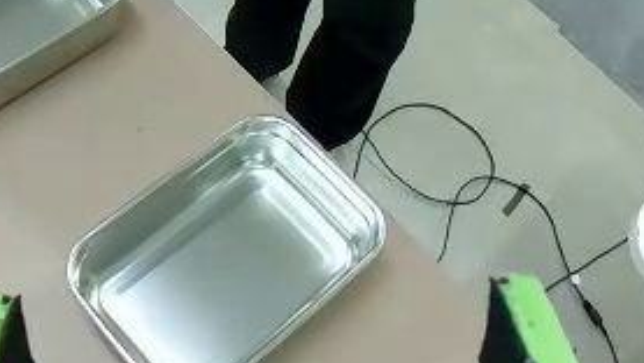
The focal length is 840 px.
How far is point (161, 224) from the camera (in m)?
0.56
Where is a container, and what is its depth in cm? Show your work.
Location: (224, 257)
Edge pixels: (164, 179), (290, 331)
Size in pixels = √((290 − 164)² + (331 − 179)²) = 197 px
Real size ≈ 13.0 cm
Distance from the camera = focal length × real size / size in pixels = 840 × 13.0 / 197 = 55.4 cm
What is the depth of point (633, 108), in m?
1.76
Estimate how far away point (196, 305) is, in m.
0.54
